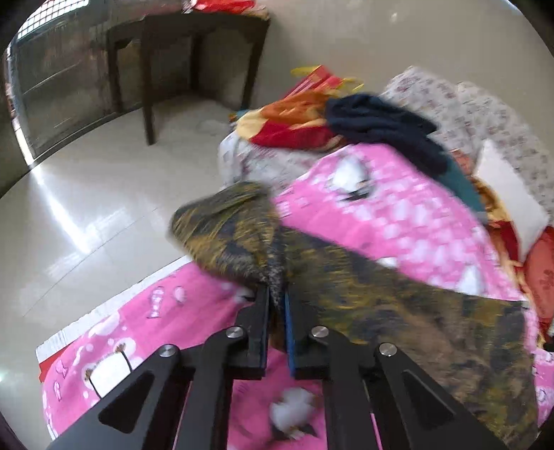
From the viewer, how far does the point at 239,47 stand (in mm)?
1151

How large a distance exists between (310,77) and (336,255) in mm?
1043

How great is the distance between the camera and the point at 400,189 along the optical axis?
20.4 cm

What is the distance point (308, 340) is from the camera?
7.2 centimetres

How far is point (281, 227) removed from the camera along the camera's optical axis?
0.184 meters

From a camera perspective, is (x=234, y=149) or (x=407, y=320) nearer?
(x=407, y=320)

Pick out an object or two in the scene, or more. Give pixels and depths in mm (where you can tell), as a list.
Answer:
- dark wooden table [196,38]
- shiny floor [82,205]
- bedspread [164,319]: 124 mm

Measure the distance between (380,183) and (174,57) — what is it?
1968 mm

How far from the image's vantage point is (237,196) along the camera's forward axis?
0.654ft

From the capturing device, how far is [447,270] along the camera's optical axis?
175mm

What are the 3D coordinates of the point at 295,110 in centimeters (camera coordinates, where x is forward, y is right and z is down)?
(39.6, 3.8, -23.0)

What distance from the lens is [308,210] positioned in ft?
0.707

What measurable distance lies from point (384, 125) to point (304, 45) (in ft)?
3.608

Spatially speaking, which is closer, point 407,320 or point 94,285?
point 407,320

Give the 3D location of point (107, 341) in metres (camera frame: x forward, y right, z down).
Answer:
(0.102, -0.119, 0.080)

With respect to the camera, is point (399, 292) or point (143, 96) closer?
point (399, 292)

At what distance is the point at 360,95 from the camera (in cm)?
38.7

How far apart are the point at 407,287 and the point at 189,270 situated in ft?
0.604
